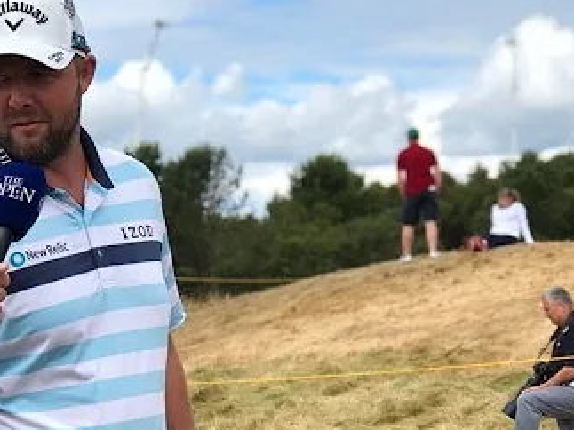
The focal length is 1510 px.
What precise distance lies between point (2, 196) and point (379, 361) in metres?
17.6

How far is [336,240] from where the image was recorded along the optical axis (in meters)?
75.9

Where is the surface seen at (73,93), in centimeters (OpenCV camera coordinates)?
(-52, -30, 367)

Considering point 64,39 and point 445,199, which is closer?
point 64,39

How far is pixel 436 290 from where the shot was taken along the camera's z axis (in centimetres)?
2369

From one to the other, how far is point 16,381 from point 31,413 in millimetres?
83

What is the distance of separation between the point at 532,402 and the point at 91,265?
1166 centimetres

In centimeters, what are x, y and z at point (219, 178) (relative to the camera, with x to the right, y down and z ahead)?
(-339, -183, 7570)

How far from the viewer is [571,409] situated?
1467 centimetres

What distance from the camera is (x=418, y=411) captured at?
1832cm

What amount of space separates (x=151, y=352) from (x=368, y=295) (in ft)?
68.1

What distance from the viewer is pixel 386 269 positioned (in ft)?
84.7

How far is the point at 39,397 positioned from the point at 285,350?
62.3 feet

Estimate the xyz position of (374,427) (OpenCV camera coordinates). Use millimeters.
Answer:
(1037, 2528, 17961)

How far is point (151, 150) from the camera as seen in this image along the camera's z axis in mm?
74228

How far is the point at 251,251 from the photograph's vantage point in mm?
71662

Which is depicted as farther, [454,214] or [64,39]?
[454,214]

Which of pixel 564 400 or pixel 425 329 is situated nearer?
pixel 564 400

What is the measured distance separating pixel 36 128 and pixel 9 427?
71 centimetres

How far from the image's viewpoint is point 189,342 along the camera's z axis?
25197mm

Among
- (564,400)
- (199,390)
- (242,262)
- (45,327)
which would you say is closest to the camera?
(45,327)

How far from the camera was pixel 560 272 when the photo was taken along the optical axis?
75.8 ft

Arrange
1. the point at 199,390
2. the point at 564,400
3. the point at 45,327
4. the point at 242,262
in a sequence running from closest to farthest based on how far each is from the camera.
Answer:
the point at 45,327 → the point at 564,400 → the point at 199,390 → the point at 242,262
